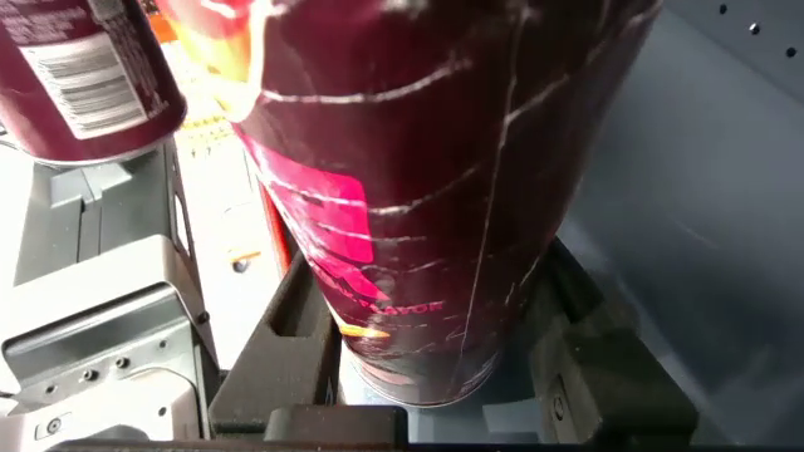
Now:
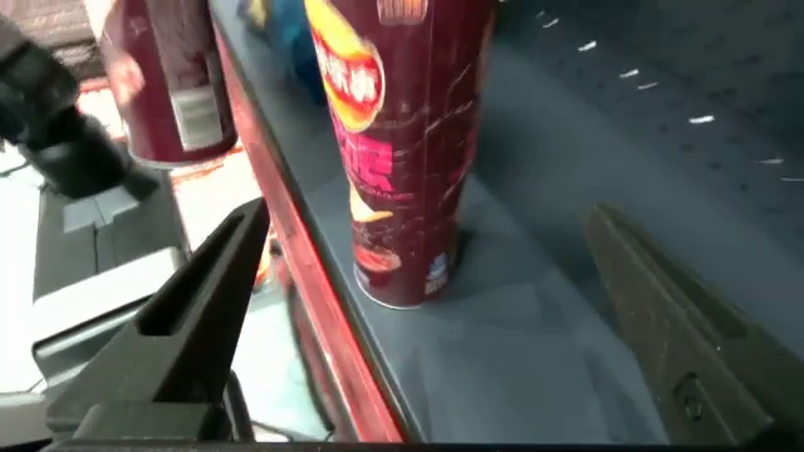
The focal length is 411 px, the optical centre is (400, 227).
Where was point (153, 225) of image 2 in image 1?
[146, 202]
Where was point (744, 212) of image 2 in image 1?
out of view
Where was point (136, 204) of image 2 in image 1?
[128, 177]
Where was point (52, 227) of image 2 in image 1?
[40, 201]
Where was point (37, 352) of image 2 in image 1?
[7, 351]
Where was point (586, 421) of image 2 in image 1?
out of view
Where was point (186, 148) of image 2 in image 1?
[81, 137]
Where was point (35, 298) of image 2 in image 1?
[17, 283]
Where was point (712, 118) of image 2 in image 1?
out of view
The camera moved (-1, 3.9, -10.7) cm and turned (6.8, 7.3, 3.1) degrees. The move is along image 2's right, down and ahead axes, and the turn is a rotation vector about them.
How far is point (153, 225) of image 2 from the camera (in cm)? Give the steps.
Match in image 1: (146, 202)
Lens distortion: small
Without the rotation = (146, 202) rotated by (-6.8, -7.3, -3.1) degrees = (67, 267)
Shift in x = 67 - 153 = -86 px
Pixels from centre = 67 - 400 = -333 px
Depth = (focal length * move right - pixels from centre * move ahead) / shift = (411 * (-1) - (-333) * (-10.7)) / (-86) = (-411 - 3563.1) / (-86) = -3974.1 / (-86) = 46.2 cm
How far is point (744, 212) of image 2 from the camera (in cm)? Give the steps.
Match in image 1: out of view, so can't triangulate
Estimated depth ~ 28.8 cm
